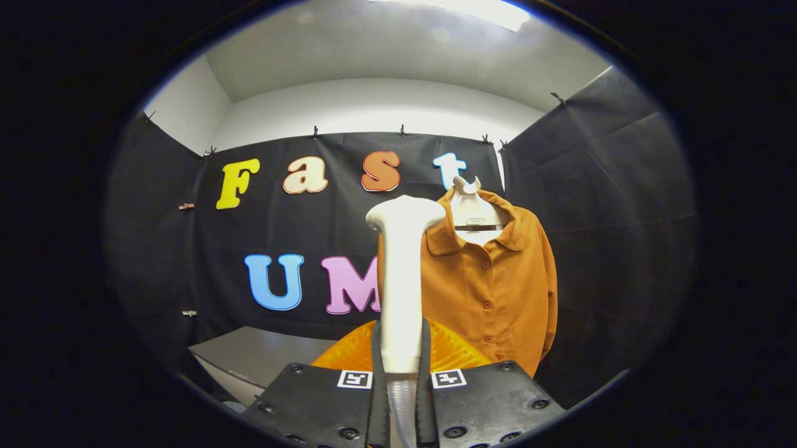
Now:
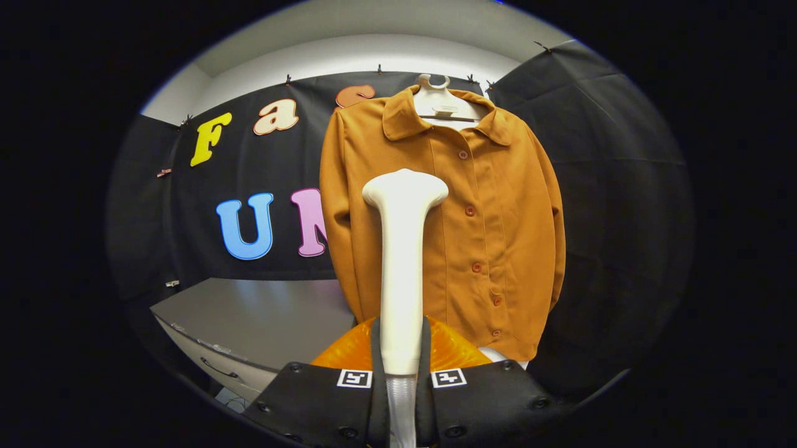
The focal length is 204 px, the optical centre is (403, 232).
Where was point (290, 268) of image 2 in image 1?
[316, 321]
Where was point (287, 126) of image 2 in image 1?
[317, 188]
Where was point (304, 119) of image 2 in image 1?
[332, 183]
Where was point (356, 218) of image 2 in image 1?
hidden
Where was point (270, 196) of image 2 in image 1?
[301, 259]
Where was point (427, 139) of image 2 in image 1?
[461, 254]
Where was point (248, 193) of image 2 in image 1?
[278, 251]
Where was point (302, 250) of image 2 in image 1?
[330, 308]
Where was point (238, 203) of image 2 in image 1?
[267, 258]
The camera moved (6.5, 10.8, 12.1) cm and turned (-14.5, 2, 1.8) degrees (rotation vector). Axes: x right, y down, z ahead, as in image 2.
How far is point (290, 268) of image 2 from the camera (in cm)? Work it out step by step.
Same point in image 1: (316, 321)
Lens distortion: too large to triangulate
Depth by eye ≈ 78.2 cm
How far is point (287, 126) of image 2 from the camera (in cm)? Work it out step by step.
Same point in image 1: (317, 188)
Lens distortion: too large to triangulate
Depth by eye ≈ 71.6 cm
